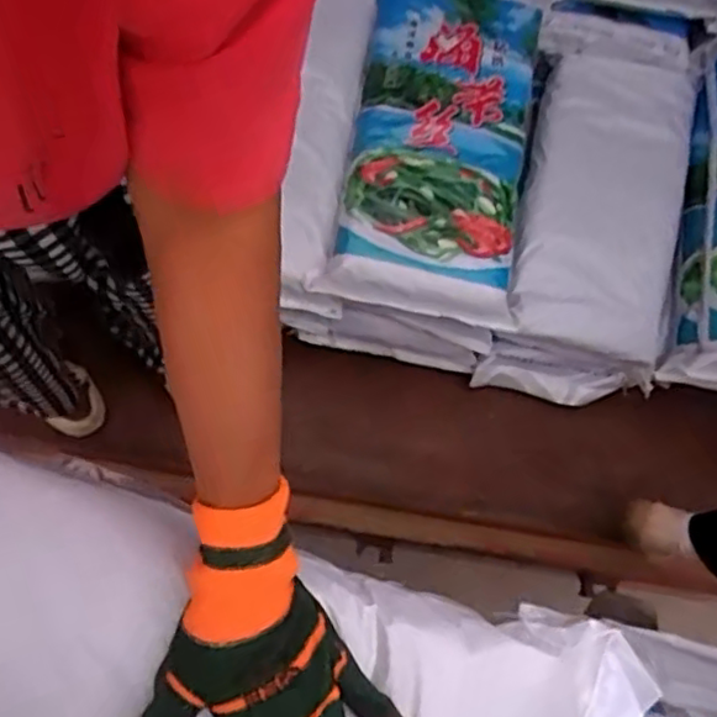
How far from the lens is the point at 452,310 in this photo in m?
1.062

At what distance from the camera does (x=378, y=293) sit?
1055 millimetres

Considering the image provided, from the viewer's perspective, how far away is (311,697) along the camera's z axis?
412mm

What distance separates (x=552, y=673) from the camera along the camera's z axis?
0.470 meters

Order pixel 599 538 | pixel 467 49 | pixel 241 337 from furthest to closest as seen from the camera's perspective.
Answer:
pixel 599 538
pixel 467 49
pixel 241 337

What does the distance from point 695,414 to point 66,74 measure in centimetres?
126.5

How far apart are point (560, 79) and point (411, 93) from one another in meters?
0.288

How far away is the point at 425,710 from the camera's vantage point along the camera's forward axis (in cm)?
43.3

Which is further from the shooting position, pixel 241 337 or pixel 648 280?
pixel 648 280

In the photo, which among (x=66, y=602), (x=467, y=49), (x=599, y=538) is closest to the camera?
(x=66, y=602)

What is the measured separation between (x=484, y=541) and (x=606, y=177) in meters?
0.619

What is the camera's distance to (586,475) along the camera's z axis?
128.9 centimetres

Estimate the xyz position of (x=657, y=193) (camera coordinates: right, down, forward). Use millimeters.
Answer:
(476, -262, 1233)

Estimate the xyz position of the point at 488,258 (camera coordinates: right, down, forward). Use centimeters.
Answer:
(18.4, -14.1, 108.9)

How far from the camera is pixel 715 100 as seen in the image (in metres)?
1.222

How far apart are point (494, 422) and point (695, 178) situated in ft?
1.670

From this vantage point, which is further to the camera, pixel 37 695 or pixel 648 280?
pixel 648 280

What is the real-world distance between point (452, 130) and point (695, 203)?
435mm

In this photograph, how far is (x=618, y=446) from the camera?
1.302 m

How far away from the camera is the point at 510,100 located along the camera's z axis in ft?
3.760

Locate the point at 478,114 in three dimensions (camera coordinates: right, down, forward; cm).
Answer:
(17.3, -35.3, 112.4)

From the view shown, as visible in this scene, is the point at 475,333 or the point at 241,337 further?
the point at 475,333

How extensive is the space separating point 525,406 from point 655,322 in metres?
0.247
